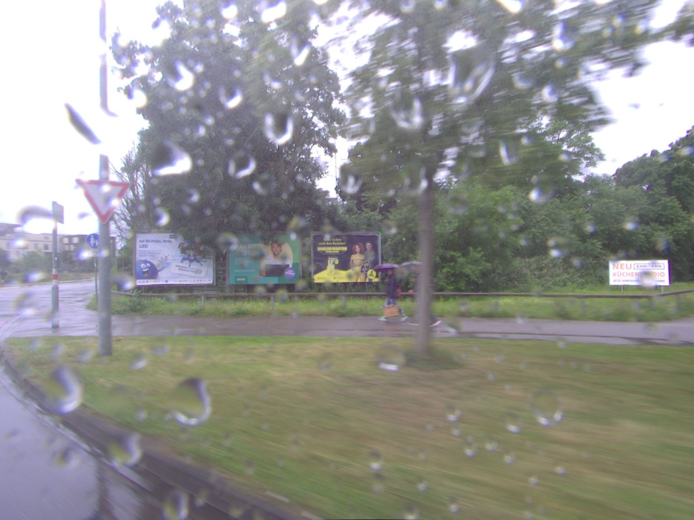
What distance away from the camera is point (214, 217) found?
21.7 meters

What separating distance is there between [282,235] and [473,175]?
52.0 ft

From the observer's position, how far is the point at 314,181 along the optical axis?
2111 cm

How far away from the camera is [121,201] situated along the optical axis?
7.75 m

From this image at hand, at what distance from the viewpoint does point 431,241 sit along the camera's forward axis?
6.66m

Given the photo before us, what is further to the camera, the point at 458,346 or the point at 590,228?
the point at 590,228

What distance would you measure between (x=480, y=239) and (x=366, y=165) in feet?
62.2

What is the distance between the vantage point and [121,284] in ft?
71.3

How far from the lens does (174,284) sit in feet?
71.2

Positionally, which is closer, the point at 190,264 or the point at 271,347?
the point at 271,347

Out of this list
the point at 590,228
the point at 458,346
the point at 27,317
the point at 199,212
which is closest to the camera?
the point at 458,346

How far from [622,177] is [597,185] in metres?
4.53

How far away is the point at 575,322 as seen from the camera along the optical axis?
12076 millimetres

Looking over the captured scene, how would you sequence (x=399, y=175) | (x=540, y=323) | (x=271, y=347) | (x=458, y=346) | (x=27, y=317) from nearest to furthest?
1. (x=399, y=175)
2. (x=458, y=346)
3. (x=271, y=347)
4. (x=540, y=323)
5. (x=27, y=317)

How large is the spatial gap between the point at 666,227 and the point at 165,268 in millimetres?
39004

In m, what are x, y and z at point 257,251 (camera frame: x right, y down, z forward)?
(-4.61, -0.43, 22.41)

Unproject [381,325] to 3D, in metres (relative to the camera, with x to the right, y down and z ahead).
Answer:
(1.02, 1.81, 12.13)

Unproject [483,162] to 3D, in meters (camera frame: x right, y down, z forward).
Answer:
(1.99, -1.37, 6.14)

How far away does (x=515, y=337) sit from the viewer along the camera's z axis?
9705 millimetres

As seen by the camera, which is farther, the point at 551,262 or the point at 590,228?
the point at 590,228

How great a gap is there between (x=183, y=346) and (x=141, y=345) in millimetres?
919

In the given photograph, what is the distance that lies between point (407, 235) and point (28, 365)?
18240mm

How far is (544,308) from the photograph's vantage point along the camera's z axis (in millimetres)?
15155
